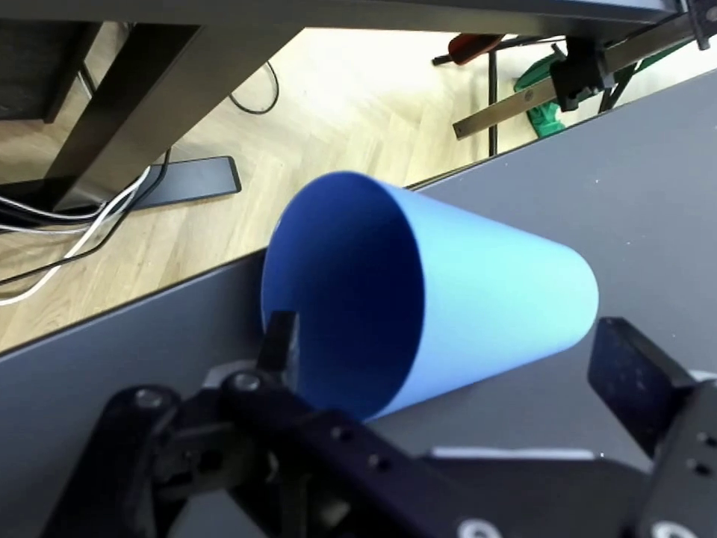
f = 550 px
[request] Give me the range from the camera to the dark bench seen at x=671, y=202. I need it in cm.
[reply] It's roughly 47.3 cm from the lens.
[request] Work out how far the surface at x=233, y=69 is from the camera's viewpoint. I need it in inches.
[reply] The depth is 17.0 in.
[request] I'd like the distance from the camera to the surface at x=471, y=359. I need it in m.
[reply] The camera is 0.186 m from the surface at x=471, y=359.
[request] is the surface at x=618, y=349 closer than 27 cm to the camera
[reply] Yes.
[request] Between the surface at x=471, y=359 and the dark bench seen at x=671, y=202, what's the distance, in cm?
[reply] About 37.7 cm apart.
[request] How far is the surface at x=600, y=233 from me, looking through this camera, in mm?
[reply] 399 mm or so.
